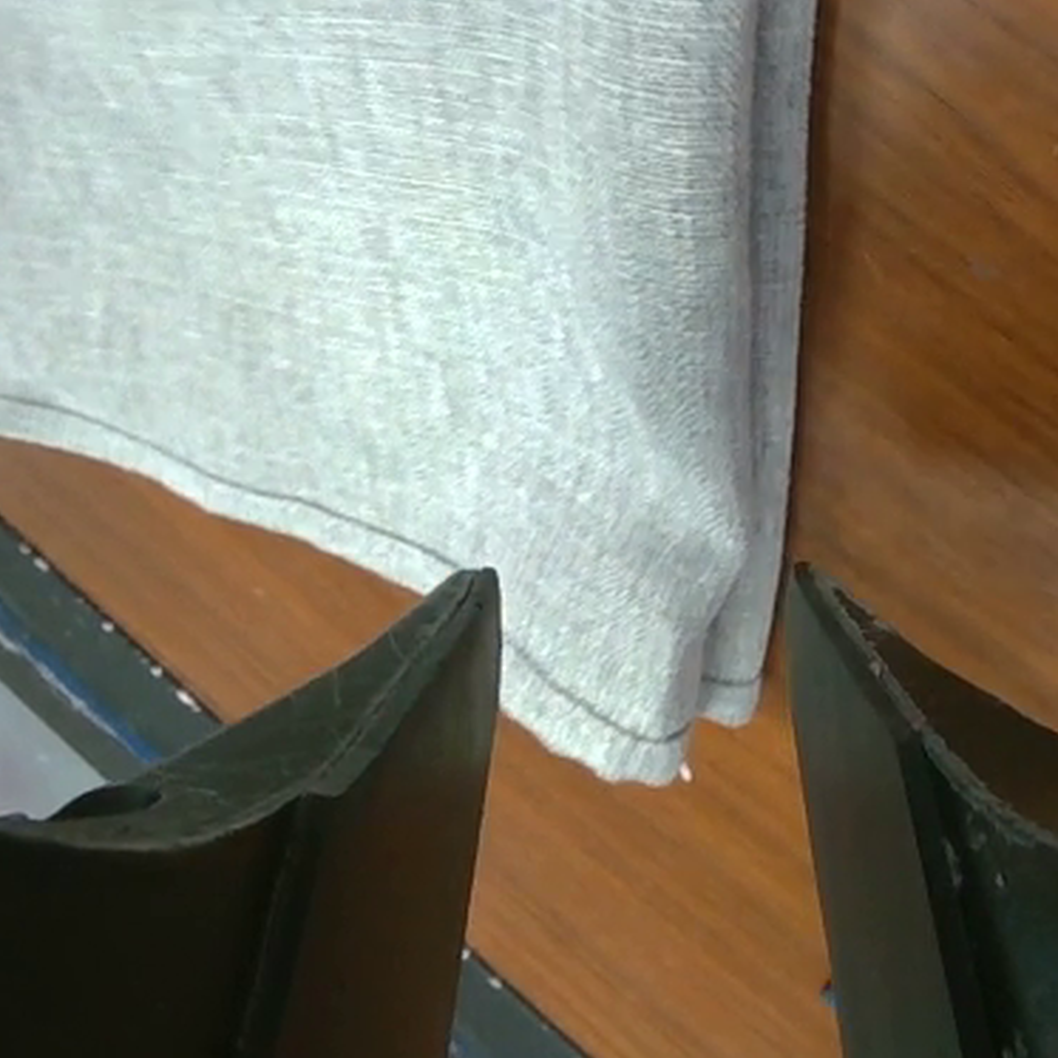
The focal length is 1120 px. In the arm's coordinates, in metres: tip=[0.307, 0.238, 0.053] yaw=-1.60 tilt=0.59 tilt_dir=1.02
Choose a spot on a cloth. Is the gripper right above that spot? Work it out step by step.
Cloth: at (327, 120)
Where the gripper would land: (749, 466)
Gap right in the image ≈ -0.085 m
Gap up in the image ≈ 0.039 m
Image right, in the arm's axes = (cos(yaw), sin(yaw)) = (cos(-1.60), sin(-1.60)) = (-0.029, -1.000)
Image up, in the arm's axes = (-sin(yaw), cos(yaw)) = (1.000, -0.029)
Move = gap right × image right + gap up × image up = -0.085 × (-0.029, -1.000) + 0.039 × (1.000, -0.029) = (0.041, 0.084) m
New position = tip + move = (0.307, 0.238) + (0.041, 0.084) = (0.348, 0.322) m
Length of the move = √(0.041² + 0.084²) = 0.093 m
Lined up (within 0.02 m)? 0.093 ≥ 0.02, so no
